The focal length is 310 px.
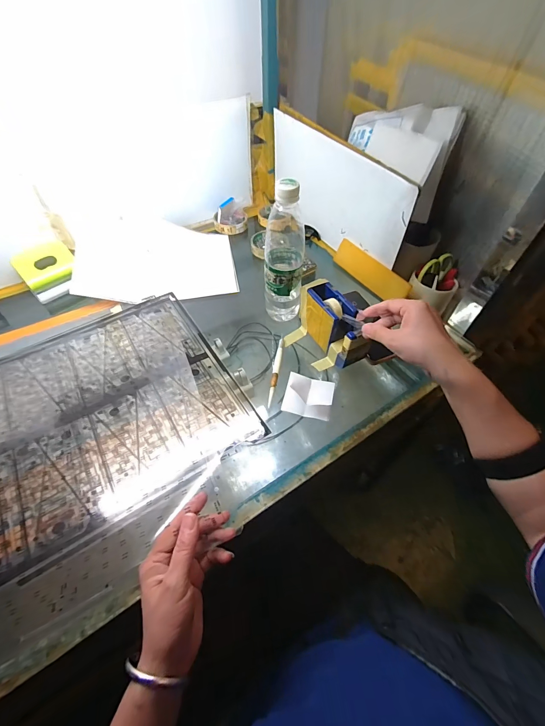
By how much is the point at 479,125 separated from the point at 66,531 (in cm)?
81.5

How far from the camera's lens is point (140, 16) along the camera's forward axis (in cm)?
58.2

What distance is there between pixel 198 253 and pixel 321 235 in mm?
290

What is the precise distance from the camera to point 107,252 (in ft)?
1.958

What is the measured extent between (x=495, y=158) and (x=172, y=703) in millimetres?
786

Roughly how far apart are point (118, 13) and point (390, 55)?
1.693 feet

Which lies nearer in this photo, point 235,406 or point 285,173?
point 235,406

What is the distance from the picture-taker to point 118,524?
352 millimetres

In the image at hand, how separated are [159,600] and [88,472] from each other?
7.96 inches

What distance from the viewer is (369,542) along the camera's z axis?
3.462ft

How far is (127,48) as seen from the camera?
0.605 m

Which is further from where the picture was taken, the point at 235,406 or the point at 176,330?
the point at 176,330

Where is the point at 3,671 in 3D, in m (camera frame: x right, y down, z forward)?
(-0.259, 0.297, 0.297)

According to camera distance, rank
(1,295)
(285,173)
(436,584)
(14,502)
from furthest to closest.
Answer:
1. (436,584)
2. (285,173)
3. (1,295)
4. (14,502)

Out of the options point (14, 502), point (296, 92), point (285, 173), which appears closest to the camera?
point (14, 502)

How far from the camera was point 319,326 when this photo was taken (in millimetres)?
503

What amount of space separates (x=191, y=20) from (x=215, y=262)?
0.443 meters

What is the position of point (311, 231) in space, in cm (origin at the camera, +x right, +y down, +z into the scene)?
(9.5, -31.7, 74.2)

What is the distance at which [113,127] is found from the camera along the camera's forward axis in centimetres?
64.6

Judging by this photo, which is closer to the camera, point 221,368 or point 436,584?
point 221,368

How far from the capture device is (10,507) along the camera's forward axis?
1.244 feet

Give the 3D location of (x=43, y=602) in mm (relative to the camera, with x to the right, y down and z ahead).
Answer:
(-225, 236, 304)

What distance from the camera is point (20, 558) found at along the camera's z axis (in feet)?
1.136
